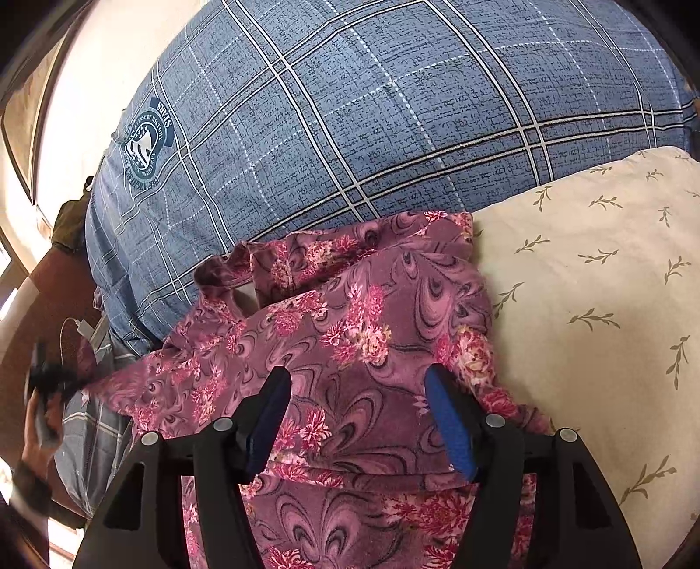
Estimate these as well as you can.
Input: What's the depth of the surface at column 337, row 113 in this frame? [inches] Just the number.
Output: 7.3
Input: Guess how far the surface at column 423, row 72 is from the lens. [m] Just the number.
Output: 0.148
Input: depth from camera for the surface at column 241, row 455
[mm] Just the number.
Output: 65
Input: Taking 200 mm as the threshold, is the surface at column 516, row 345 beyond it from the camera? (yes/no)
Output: no
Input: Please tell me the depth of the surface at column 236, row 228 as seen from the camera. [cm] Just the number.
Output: 26.5
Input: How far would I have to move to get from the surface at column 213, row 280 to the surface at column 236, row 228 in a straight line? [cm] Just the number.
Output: 6.4
